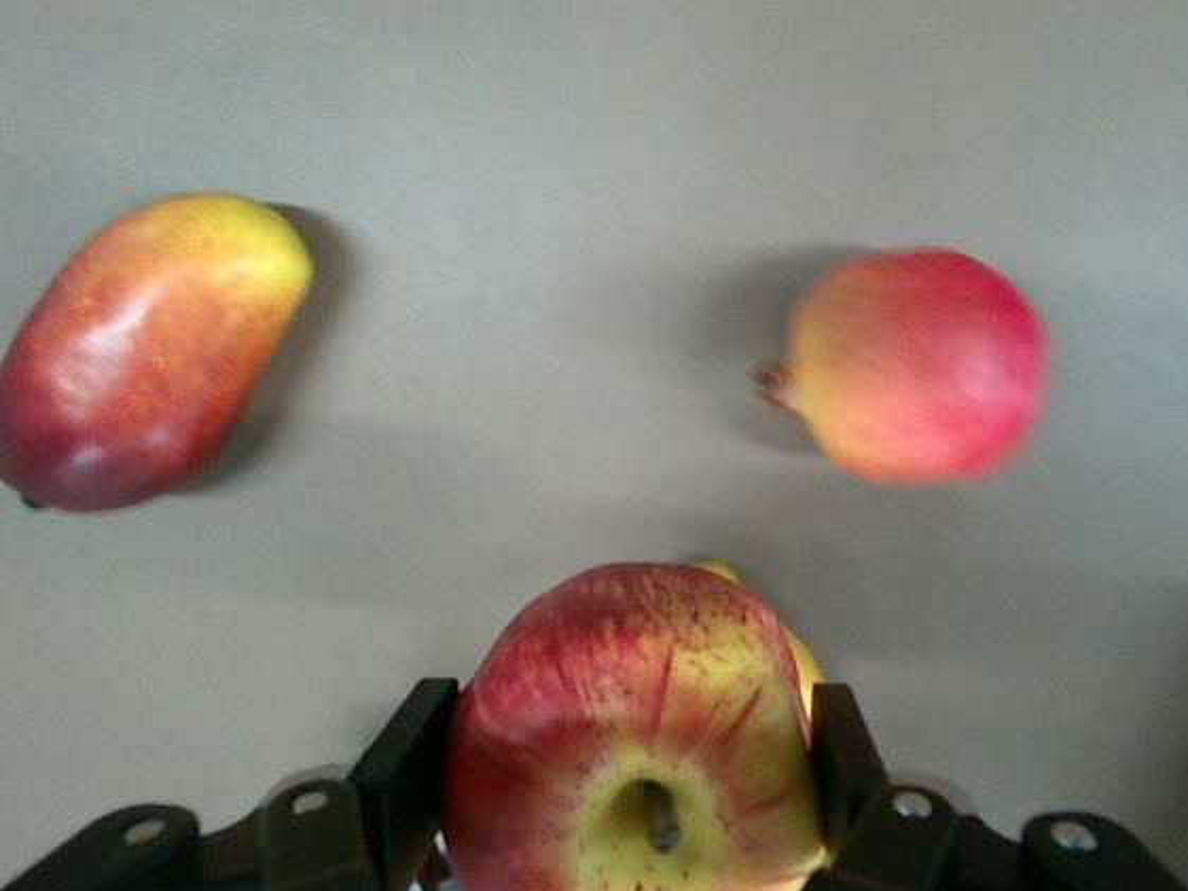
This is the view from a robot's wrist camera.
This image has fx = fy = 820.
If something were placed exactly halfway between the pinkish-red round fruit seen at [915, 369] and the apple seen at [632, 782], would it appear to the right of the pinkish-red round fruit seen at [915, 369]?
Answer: no
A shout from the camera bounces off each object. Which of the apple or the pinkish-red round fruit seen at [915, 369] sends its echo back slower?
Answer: the pinkish-red round fruit
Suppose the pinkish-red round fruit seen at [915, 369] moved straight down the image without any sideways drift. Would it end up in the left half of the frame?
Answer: no
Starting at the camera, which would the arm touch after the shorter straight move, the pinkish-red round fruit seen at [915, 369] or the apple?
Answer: the apple
